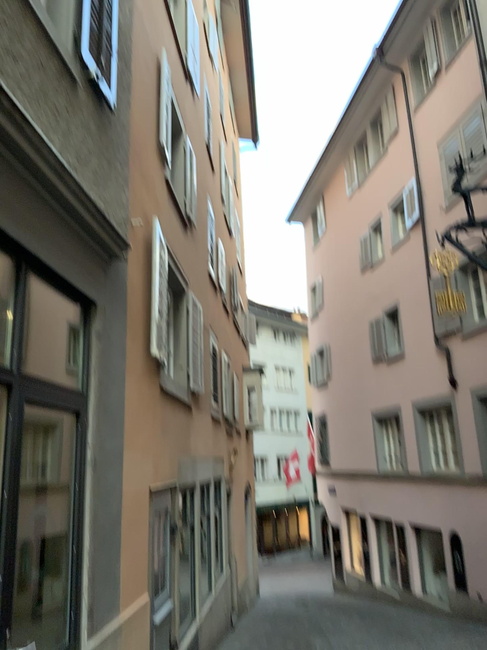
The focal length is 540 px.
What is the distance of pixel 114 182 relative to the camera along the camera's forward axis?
445 cm

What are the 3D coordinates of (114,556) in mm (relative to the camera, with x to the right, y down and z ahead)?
(-956, 1706, 3990)

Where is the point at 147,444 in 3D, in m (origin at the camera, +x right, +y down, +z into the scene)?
(-0.87, 1.08, 4.87)

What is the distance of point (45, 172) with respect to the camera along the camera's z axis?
3006mm

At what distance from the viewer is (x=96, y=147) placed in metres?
4.09

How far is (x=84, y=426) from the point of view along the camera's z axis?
3646mm

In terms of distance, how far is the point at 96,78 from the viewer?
4.10 metres

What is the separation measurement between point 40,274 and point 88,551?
184 cm

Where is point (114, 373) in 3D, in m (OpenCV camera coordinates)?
(-0.99, 0.38, 4.15)

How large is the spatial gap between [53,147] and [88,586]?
109 inches

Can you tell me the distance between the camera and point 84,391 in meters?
3.65

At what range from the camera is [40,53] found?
3.17 m

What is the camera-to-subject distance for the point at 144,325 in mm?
4941

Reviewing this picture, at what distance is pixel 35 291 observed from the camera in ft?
10.0
